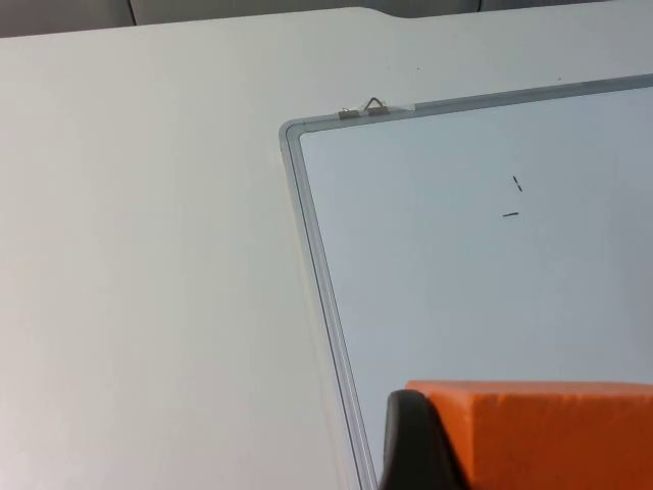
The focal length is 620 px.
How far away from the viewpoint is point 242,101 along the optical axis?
58.6 centimetres

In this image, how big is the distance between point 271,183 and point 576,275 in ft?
0.822

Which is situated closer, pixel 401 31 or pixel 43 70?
pixel 43 70

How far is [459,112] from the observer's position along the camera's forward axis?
570 millimetres

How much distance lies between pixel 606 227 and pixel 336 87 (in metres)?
0.273

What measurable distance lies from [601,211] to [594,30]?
257 millimetres

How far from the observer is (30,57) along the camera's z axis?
62.0 cm

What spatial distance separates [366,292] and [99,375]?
0.632 ft

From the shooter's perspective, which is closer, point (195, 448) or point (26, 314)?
point (195, 448)

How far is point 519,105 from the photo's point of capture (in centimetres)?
57.6

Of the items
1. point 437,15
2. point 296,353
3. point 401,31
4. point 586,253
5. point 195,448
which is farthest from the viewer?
point 437,15

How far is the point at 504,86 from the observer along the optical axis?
0.601 m

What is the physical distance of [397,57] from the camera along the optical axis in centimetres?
62.6

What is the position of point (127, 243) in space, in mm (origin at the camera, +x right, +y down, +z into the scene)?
(-157, -10, 487)

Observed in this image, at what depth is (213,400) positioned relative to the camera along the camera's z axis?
413 mm

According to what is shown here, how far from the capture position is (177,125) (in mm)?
566

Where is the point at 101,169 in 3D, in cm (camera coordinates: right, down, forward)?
(-19.3, -7.3, 53.3)

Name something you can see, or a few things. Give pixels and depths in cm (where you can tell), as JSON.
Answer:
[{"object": "metal hanger clip", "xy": [366, 108]}, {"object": "orange cube", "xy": [541, 434], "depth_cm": 9.1}]
